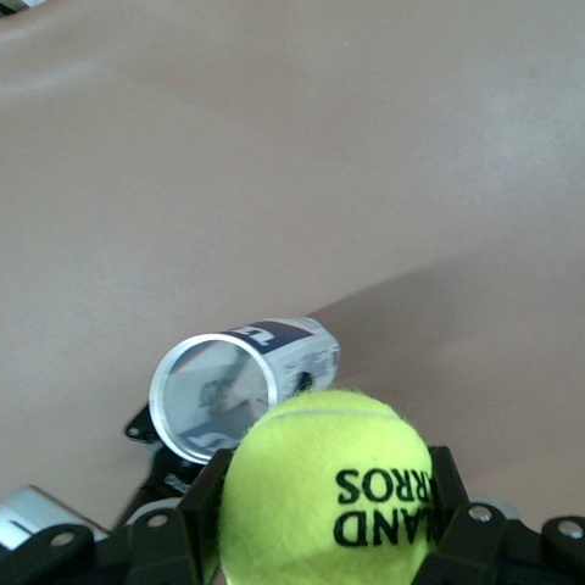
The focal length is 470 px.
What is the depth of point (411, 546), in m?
0.12
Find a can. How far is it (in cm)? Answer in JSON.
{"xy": [218, 380], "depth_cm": 28.9}
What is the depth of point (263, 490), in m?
0.12
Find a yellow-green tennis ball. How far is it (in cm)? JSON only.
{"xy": [327, 505], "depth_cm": 11.2}
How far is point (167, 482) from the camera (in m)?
0.32
